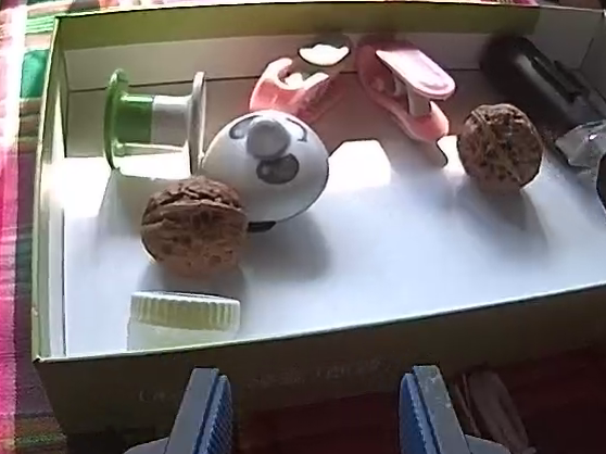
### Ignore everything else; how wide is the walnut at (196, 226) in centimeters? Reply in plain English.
Looks like 2.9 cm.

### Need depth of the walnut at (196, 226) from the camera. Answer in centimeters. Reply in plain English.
I'd estimate 18.0 cm.

